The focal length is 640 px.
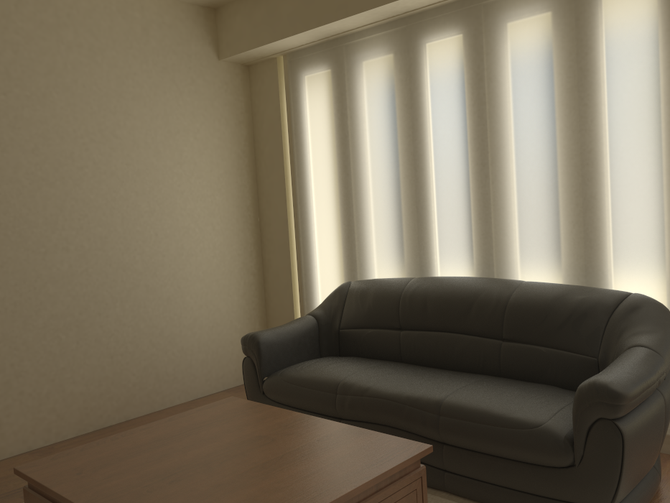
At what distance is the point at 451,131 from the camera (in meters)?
3.98

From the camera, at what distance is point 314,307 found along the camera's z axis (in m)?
4.95

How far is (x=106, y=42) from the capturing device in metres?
4.33

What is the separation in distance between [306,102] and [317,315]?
65.0 inches

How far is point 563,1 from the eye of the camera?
3.44 meters

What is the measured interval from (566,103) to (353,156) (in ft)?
5.12

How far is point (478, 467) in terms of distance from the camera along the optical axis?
2865mm

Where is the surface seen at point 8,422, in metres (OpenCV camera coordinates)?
(-1.98, 1.04, 3.87)

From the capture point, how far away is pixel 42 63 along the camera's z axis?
4.02 metres

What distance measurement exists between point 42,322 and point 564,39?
139 inches

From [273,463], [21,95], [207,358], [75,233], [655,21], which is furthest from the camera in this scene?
[207,358]

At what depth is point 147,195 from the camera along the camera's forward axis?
456cm

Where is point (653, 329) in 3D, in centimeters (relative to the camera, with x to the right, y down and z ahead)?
(148, 36, 296)

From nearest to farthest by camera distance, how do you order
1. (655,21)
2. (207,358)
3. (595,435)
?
(595,435)
(655,21)
(207,358)

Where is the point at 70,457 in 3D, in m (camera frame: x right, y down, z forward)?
(-1.03, 0.80, 2.48)

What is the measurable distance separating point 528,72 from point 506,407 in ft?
6.23

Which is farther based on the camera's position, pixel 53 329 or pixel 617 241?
pixel 53 329

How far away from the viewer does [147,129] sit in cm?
456

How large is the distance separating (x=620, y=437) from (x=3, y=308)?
3.42m

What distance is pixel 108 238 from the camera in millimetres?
4341

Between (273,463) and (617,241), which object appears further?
(617,241)

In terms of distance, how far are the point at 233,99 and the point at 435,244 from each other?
2132mm

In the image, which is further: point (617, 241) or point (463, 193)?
point (463, 193)
